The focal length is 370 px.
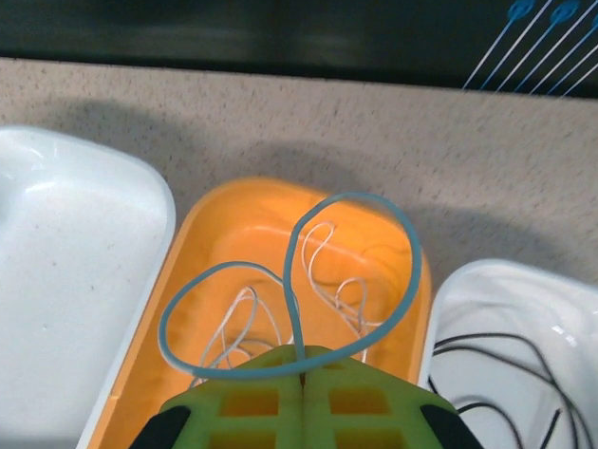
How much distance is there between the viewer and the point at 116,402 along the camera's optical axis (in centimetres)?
19.9

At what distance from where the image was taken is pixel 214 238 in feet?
0.904

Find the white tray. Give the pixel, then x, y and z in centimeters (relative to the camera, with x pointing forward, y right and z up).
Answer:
(553, 310), at (27.6, 19.1, -6.5)

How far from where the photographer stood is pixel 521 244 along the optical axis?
323mm

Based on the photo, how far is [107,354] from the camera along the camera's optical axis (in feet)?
0.863

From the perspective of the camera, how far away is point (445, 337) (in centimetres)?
28.4

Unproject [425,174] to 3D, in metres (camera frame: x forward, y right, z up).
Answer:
(0.337, 0.115, 0.046)

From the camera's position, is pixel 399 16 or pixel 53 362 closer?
pixel 53 362

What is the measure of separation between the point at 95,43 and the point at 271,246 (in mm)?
242

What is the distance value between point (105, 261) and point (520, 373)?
0.330 meters

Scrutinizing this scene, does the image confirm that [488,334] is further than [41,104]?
No

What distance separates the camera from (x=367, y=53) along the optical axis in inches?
13.41

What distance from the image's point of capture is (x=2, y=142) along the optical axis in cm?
25.1

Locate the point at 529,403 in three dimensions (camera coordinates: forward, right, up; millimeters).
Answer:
(275, 173, -135)

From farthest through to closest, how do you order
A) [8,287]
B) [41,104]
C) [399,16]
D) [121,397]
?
[41,104] → [399,16] → [8,287] → [121,397]

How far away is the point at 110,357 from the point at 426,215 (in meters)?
0.273

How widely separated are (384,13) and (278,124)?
0.126 meters

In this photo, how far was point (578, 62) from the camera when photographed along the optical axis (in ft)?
1.138
